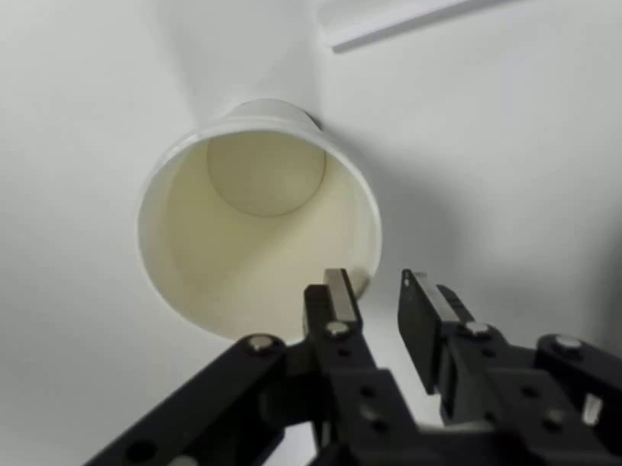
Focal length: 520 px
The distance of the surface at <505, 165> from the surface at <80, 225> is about 21.0 cm.
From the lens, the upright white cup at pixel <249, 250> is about 23.4 cm away.
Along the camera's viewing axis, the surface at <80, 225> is 25.6 cm out.
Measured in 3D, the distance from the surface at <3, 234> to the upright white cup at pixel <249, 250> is 13.2 cm.
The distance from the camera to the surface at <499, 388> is 9.8 cm.
